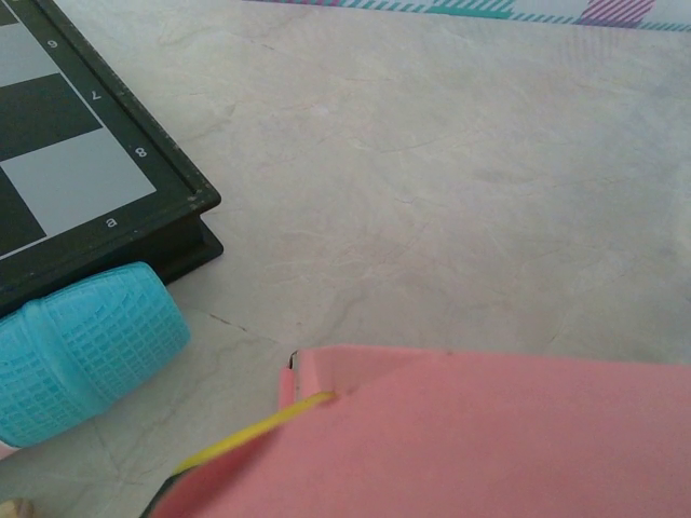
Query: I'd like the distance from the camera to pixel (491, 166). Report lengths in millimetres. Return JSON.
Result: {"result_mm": 278}
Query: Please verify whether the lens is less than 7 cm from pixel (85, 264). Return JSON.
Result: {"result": false}
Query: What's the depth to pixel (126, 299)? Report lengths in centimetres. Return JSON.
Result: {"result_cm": 13.9}
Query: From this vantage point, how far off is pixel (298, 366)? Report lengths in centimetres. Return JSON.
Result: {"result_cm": 18.4}
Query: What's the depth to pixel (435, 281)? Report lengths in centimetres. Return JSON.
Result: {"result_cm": 22.1}
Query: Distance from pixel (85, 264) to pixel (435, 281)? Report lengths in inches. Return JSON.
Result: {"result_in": 6.2}
